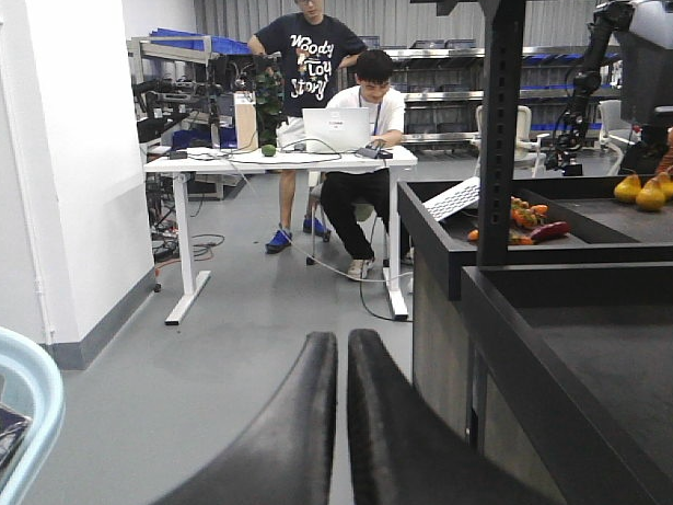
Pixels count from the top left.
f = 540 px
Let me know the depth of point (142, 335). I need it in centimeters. Looks like 241 centimeters.
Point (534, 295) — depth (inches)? Estimated at 36 inches.
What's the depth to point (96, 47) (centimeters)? About 225 centimeters.
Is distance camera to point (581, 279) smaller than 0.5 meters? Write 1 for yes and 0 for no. 0
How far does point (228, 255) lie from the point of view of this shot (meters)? Point (228, 255) sits about 3.50 meters away.
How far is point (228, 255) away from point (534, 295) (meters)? It's about 2.77 meters.
